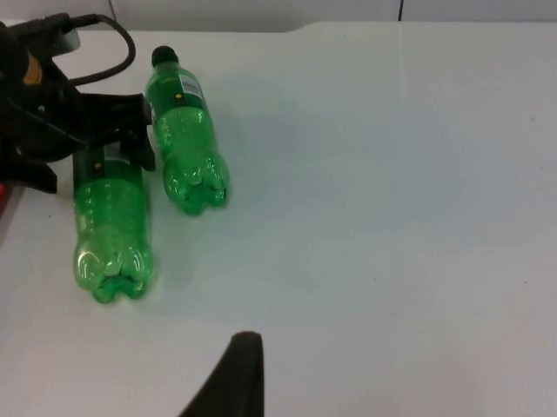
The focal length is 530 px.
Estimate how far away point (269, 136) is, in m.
0.585
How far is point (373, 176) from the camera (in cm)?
54.0
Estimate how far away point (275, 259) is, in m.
0.479
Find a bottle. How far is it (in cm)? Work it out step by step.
Position in the image: (196, 178)
Edges: (156, 137), (211, 120)
Apparent size = sqrt((211 - 156)**2 + (137 - 120)**2) = 58 px
Physical size ~ 5.6 cm
Distance = focal length * physical size / apparent size = 530 * 5.6 / 58 = 51.2 cm
